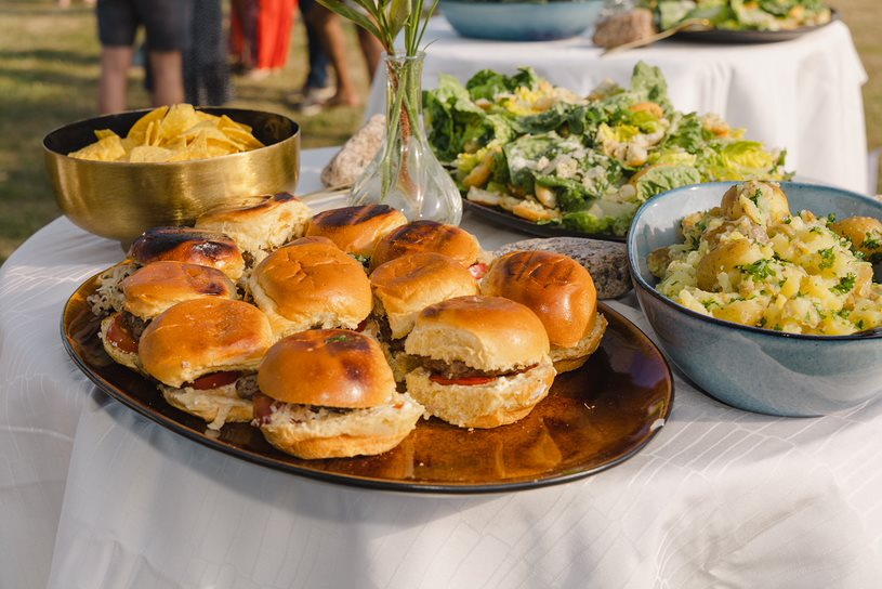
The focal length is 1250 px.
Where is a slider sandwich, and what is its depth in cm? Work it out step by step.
Position in the image: (330, 396)
Edges: (259, 379), (419, 418)
Size in pixels = sqrt((419 - 259)^2 + (418 - 379)^2) = 165 px
True size ≈ 8.9 cm
Depth = focal length * true size / size in pixels = 1250 * 8.9 / 165 = 67.4 cm
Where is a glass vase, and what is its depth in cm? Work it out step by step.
Position in the image: (408, 154)
Edges: (397, 56), (415, 219)
Size in pixels = sqrt((415 - 397)^2 + (219 - 56)^2) = 164 px
True size ≈ 12.2 cm
Depth = focal length * true size / size in pixels = 1250 * 12.2 / 164 = 93.0 cm
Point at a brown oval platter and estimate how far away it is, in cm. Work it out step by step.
Position in the image: (437, 448)
Edges: (74, 362), (658, 427)
Size in pixels = sqrt((658 - 74)^2 + (427 - 362)^2) = 588 px
True size ≈ 32.7 cm
Depth = focal length * true size / size in pixels = 1250 * 32.7 / 588 = 69.5 cm
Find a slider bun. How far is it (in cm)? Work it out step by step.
Position in the image: (347, 430)
Edges: (267, 441), (421, 415)
Size in pixels = sqrt((421 - 267)^2 + (441 - 415)^2) = 156 px
True size ≈ 8.4 cm
Depth = focal length * true size / size in pixels = 1250 * 8.4 / 156 = 67.3 cm
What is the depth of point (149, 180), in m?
0.885
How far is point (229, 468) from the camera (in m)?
0.694
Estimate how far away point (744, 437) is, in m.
0.705
